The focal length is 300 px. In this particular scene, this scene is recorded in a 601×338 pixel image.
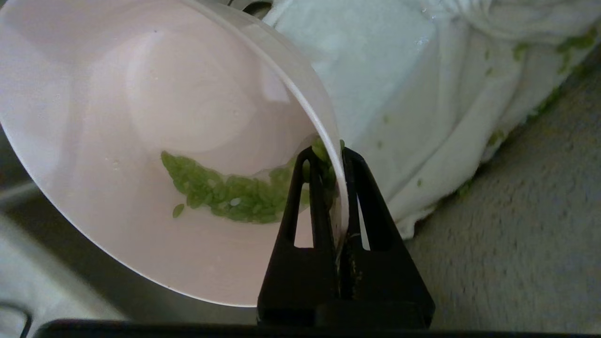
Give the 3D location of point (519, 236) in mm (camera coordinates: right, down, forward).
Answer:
(144, 45, 199)

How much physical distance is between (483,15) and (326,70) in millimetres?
138

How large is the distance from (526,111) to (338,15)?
0.615 feet

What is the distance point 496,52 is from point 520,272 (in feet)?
0.583

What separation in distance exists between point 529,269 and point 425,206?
0.149m

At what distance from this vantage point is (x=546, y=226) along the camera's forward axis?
0.186 meters

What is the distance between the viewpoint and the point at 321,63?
0.298m

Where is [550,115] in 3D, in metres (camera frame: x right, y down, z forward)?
(0.207, -0.045, 0.249)

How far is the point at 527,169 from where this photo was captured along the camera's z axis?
0.234m

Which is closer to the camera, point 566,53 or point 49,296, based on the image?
point 566,53

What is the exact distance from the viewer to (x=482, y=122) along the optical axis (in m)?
0.272

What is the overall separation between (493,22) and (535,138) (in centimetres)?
10.1

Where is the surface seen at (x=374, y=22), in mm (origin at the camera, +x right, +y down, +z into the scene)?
(63, -129, 263)

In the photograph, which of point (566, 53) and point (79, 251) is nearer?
point (566, 53)

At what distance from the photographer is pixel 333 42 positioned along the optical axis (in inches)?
11.19

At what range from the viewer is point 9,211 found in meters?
0.314

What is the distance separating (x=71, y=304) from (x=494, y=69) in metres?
0.464

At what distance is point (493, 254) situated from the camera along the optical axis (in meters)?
0.210

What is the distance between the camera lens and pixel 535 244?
0.606 feet

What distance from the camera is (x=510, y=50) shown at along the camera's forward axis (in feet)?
0.815
